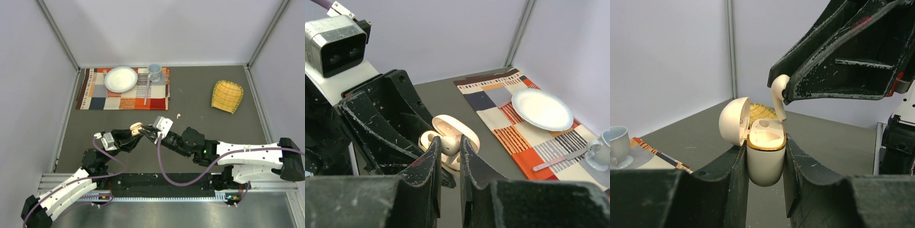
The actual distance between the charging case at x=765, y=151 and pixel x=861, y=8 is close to 10.7 cm.
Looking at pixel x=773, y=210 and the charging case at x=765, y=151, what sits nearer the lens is the charging case at x=765, y=151.
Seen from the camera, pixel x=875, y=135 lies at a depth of 67.9 cm.
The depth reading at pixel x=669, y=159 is 50.3 cm.
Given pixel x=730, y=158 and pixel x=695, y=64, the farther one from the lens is pixel x=695, y=64.
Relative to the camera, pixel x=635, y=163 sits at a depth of 50.2 cm.
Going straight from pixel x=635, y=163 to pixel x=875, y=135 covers 78.2 cm.
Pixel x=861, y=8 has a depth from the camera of 11.5 cm.
